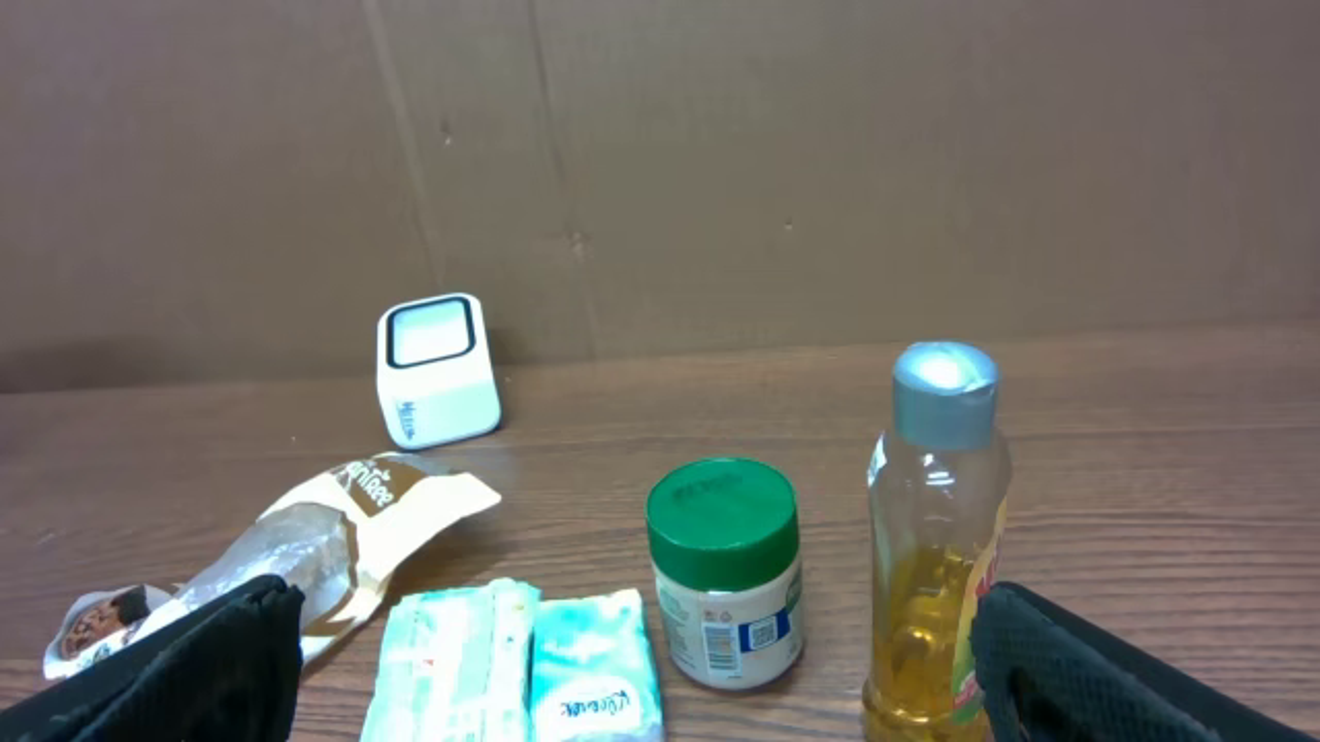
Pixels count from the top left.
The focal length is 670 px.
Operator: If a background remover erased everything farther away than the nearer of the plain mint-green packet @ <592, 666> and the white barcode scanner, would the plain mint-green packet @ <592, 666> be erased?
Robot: no
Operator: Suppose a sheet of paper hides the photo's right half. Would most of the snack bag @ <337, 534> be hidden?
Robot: no
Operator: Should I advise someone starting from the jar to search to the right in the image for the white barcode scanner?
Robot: no
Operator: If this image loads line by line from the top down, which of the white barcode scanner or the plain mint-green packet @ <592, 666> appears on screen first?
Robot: the white barcode scanner
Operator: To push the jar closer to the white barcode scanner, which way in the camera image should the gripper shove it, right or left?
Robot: left
